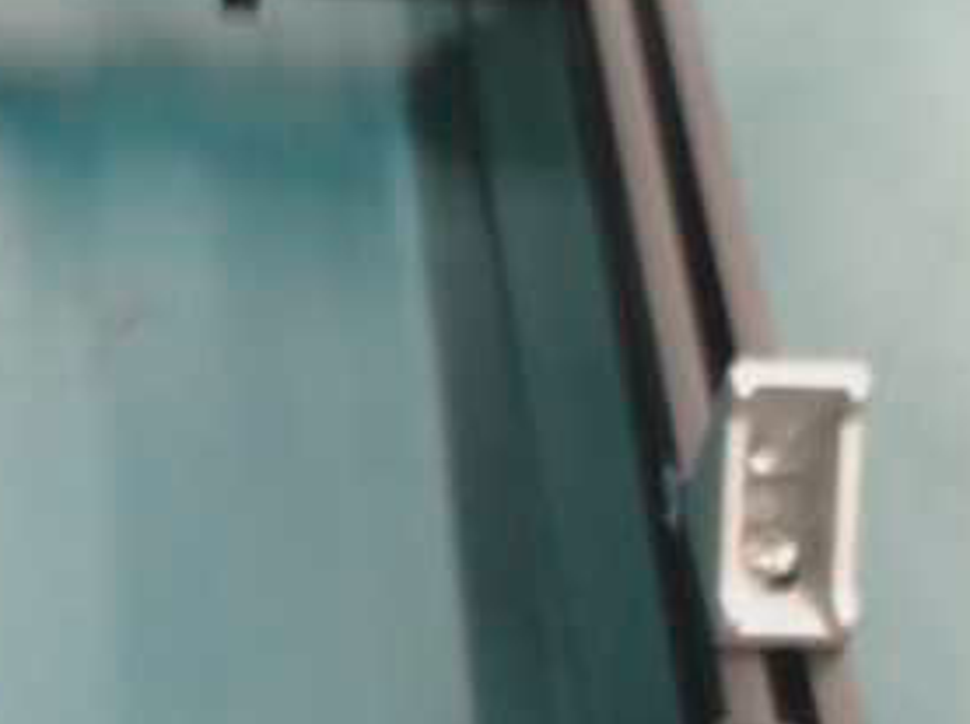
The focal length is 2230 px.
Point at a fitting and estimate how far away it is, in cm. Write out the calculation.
Pixel: (782, 498)
Edge pixels: (783, 647), (797, 357)
Apparent size = √((797 − 783)² + (647 − 357)²) = 290 px
Actual size ≈ 3.9 cm
Depth = focal length × actual size ÷ apparent size = 2230 × 3.9 ÷ 290 = 30.0 cm
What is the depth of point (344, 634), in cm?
34.4
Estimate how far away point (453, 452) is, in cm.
37.0
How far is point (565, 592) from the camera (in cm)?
35.4
